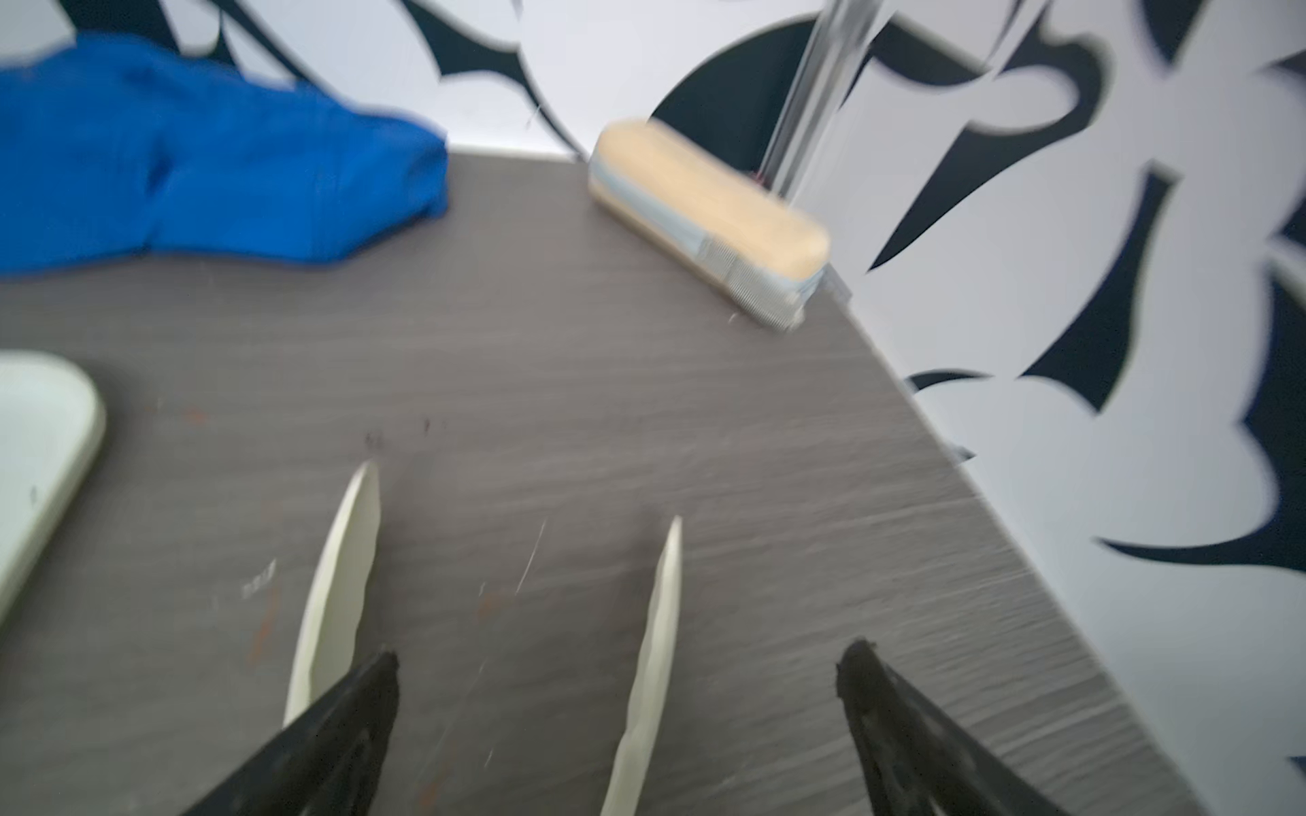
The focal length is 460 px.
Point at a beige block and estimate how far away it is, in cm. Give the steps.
Pixel: (713, 219)
Edge pixels: (595, 144), (815, 289)
Size in pixels = √((815 - 595)² + (289 - 144)²) = 263 px
Actual size ≈ 17.4 cm
Distance = focal length × actual size / size in pixels = 460 × 17.4 / 263 = 30.4 cm
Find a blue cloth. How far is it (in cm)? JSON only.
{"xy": [205, 162], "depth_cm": 21.8}
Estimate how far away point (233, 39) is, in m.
0.31
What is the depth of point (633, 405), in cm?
23.5
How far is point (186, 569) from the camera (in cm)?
15.5
